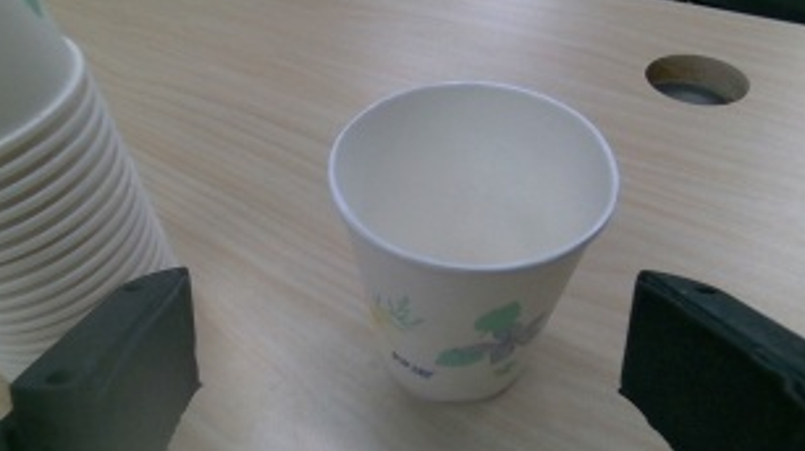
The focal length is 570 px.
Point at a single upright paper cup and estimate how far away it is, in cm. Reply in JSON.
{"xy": [475, 232], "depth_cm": 19.8}
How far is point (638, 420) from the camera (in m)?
0.179
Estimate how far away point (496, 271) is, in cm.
12.6
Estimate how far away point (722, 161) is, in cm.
25.5
